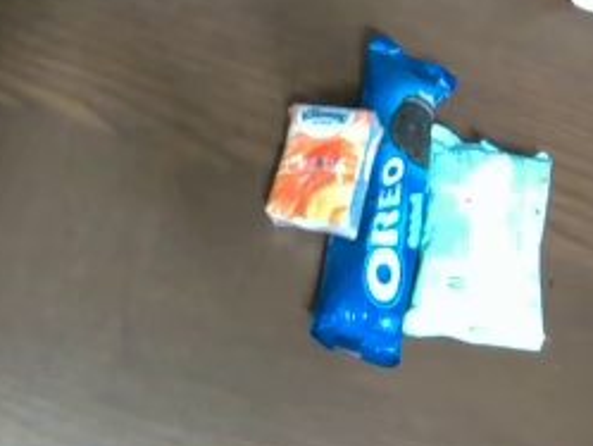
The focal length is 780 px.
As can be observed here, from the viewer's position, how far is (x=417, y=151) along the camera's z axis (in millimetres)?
467

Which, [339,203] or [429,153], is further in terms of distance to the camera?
[429,153]

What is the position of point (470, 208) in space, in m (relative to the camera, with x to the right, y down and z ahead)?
(0.100, -0.009, 0.466)

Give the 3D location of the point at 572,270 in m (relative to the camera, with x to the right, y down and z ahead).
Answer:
(0.173, 0.029, 0.509)

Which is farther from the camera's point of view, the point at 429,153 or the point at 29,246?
the point at 429,153

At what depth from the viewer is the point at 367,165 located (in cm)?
45.3

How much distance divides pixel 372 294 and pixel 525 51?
0.703ft

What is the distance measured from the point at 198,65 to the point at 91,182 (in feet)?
0.334

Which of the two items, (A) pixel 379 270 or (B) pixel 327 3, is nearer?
(A) pixel 379 270

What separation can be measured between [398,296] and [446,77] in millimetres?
146

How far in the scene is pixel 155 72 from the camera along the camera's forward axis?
1.571ft

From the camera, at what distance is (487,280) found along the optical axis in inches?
18.07

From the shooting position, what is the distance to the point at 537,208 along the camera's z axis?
0.467 m

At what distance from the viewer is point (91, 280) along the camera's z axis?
44.4 cm

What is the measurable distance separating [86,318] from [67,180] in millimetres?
83

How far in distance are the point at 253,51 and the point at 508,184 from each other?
0.581 feet

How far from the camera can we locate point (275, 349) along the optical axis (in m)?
0.458

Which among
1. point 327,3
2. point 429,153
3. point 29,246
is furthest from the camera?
point 327,3

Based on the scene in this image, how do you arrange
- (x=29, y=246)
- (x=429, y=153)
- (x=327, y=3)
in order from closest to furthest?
(x=29, y=246) < (x=429, y=153) < (x=327, y=3)

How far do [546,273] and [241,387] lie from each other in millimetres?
206

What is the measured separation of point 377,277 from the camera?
446mm

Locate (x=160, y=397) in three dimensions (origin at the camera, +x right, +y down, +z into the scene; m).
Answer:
(-0.078, 0.098, 0.439)

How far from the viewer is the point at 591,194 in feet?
1.720
